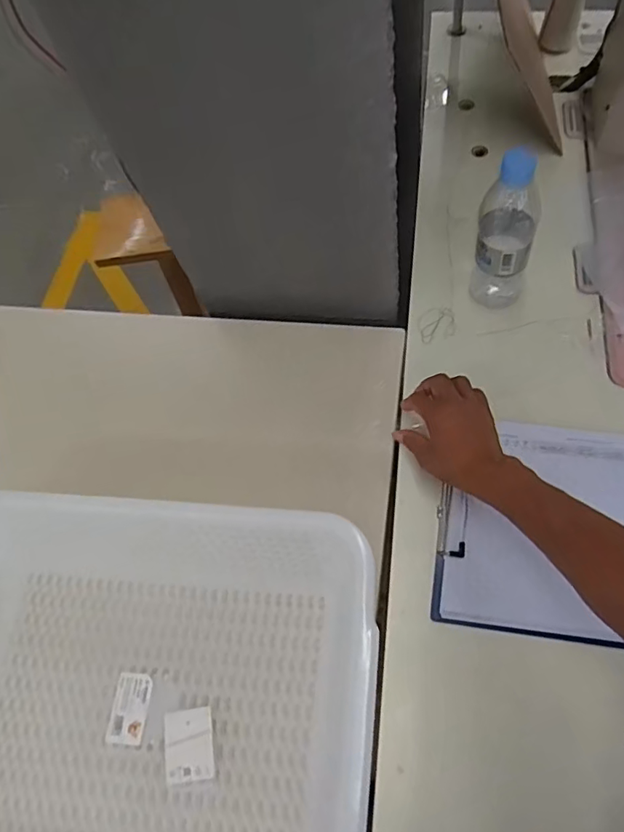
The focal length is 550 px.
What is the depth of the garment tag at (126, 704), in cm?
53.3
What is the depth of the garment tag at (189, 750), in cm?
51.3
